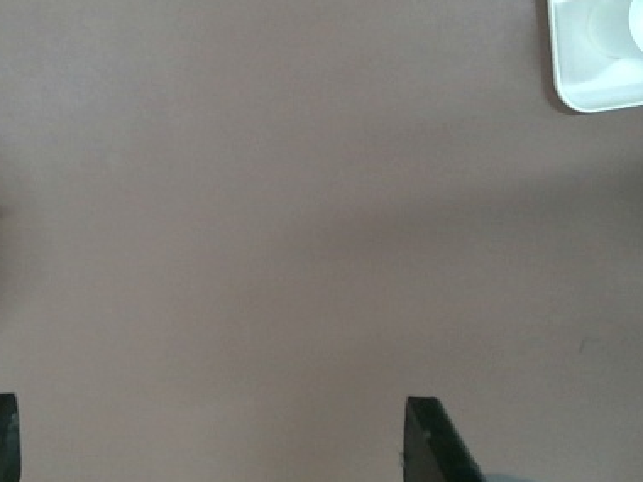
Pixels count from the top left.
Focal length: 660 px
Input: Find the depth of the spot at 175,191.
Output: I'd say 23.9 inches.
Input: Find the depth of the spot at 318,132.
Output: I'd say 24.2 inches.
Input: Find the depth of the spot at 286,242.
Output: I'd say 24.9 inches.
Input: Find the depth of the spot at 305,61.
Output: I'd say 23.5 inches.
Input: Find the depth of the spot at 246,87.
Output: I'd say 23.4 inches.
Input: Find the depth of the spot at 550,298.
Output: I'd say 26.8 inches.
